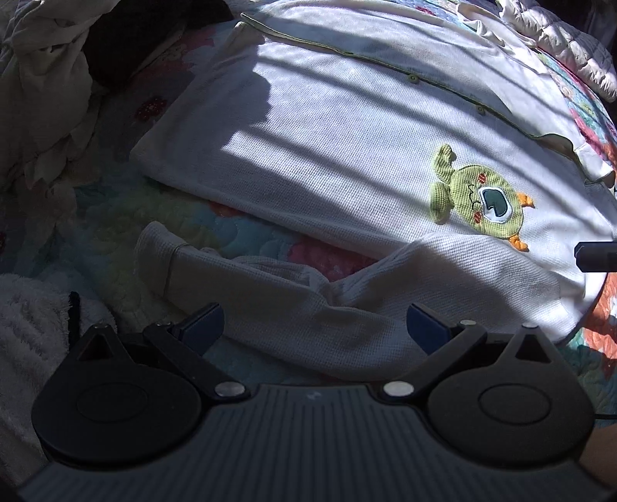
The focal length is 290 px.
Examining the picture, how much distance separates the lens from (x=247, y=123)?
12.05 inches

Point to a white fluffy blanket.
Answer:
(34,328)

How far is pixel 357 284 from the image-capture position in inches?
9.55

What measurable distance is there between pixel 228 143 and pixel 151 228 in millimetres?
140

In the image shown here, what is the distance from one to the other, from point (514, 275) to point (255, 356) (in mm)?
262

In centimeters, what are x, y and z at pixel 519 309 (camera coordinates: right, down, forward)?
(22.3, 7.5, 24.6)

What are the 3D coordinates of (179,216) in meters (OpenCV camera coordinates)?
(-0.131, -0.023, 0.263)

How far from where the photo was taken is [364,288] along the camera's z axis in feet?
0.783

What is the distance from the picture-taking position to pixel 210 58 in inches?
13.96

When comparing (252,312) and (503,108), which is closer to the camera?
(252,312)

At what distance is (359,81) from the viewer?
0.336 metres

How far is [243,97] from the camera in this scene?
0.321m

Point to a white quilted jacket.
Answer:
(570, 42)

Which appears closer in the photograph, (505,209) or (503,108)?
(505,209)

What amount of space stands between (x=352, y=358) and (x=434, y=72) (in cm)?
40.1

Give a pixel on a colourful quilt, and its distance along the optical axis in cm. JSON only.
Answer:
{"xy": [216, 228], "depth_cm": 26.0}

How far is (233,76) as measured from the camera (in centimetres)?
33.7

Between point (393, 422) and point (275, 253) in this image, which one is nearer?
point (393, 422)

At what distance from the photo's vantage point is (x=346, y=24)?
0.387 m

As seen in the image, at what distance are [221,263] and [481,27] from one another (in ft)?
2.262
